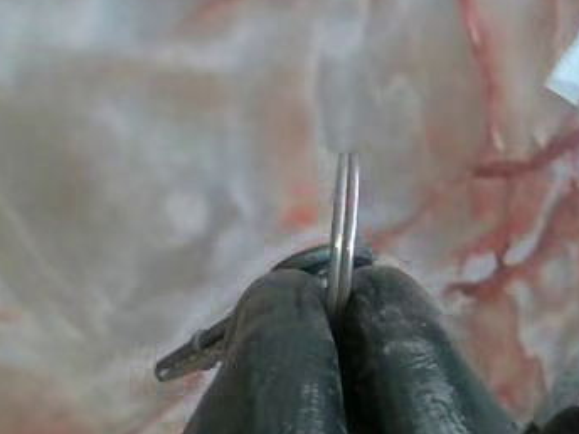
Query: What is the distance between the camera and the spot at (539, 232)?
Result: 17.4 inches.
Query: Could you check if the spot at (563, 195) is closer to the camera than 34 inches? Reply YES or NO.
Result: YES.
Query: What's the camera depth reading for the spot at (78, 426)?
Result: 12.8 inches.
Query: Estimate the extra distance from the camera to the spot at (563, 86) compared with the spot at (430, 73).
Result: 2.2 inches.
